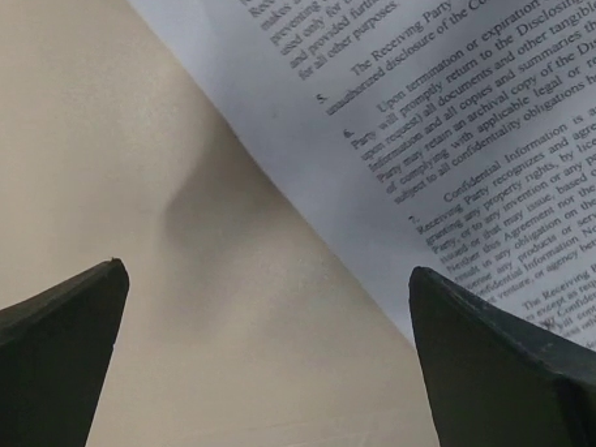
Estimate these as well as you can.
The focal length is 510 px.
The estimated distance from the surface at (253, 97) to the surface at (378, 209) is 5.3 centimeters.
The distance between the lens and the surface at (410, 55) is 14.7 centimeters.
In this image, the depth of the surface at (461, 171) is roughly 15.9 centimeters.
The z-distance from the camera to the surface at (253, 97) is 15.5 centimeters.
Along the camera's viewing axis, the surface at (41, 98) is 15.9 centimeters out.
